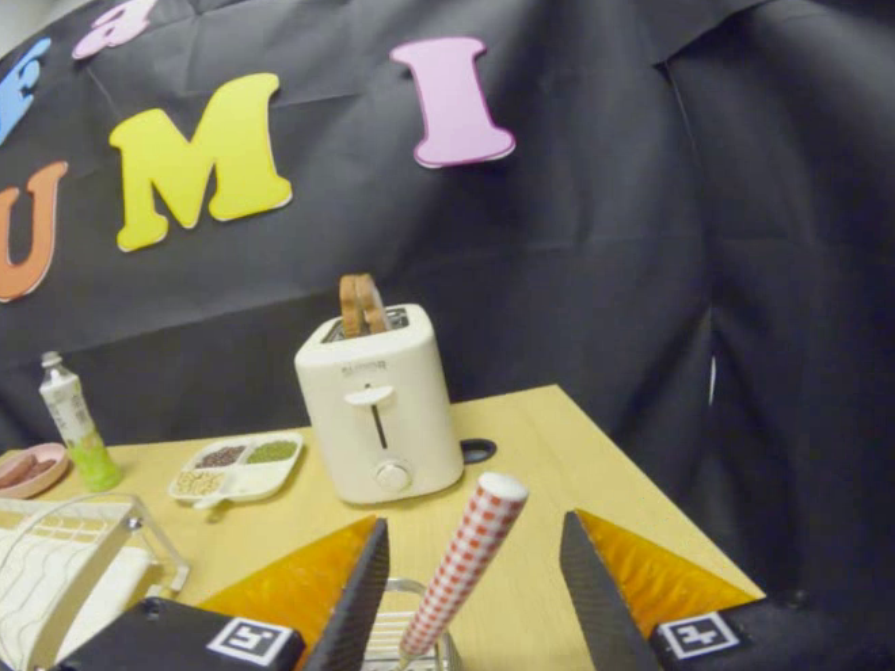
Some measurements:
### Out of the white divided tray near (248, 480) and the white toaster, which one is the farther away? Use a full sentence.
Seen from the camera, of the white divided tray near (248, 480) and the white toaster the further one is the white divided tray.

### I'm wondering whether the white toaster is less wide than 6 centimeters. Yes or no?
No

